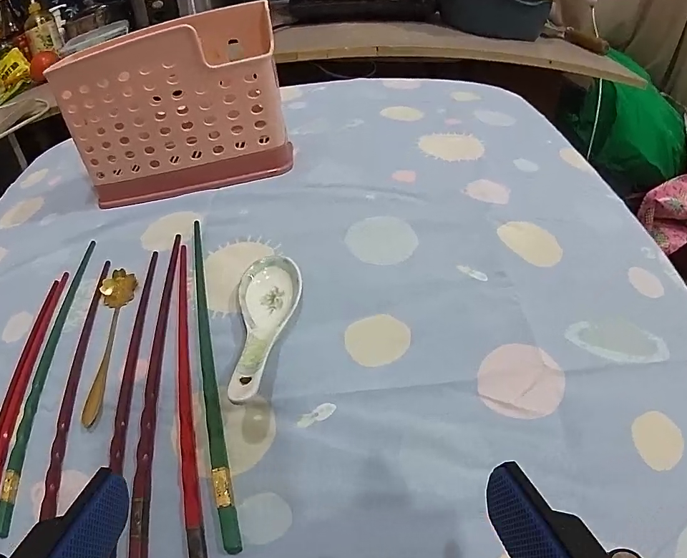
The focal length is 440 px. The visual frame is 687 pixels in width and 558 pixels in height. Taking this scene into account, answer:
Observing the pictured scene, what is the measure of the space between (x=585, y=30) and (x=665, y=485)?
43.76 inches

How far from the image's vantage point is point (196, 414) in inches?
8.18

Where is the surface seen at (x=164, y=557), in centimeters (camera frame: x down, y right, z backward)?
(11.9, -7.7, -15.3)

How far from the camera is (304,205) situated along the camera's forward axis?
330 mm

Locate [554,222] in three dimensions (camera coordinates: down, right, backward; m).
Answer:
(-0.047, 0.159, -0.308)

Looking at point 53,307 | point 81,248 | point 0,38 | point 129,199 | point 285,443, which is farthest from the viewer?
point 0,38

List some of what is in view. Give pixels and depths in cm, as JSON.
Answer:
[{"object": "pink perforated utensil holder", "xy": [171, 110], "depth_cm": 31.5}, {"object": "gold spoon", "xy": [107, 339], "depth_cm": 24.9}, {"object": "white ceramic spoon", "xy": [268, 325], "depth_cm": 24.3}]

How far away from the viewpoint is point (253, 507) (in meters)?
0.17

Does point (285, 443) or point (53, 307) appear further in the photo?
point (53, 307)

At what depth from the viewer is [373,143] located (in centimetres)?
40.3

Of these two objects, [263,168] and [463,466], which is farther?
[263,168]

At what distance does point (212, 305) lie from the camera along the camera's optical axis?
262mm

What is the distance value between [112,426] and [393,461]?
148 millimetres

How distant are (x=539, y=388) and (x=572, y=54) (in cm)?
74.0

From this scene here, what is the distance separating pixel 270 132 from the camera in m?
0.35

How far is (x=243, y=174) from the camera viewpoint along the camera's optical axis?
365 mm

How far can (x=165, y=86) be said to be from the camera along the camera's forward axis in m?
0.30

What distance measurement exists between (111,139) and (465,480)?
1.171 feet
